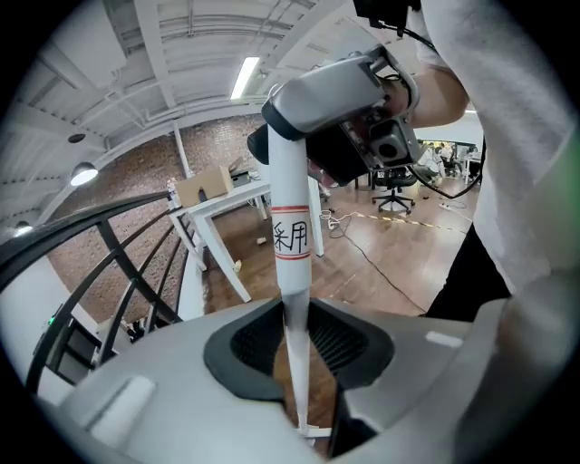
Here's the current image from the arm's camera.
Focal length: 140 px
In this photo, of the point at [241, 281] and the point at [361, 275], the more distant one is the point at [241, 281].
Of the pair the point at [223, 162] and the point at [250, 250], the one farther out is the point at [223, 162].
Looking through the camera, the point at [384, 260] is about 0.99 m away.
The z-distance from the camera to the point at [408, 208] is 1.51 m.
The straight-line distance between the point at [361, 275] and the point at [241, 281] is 1.00 m.
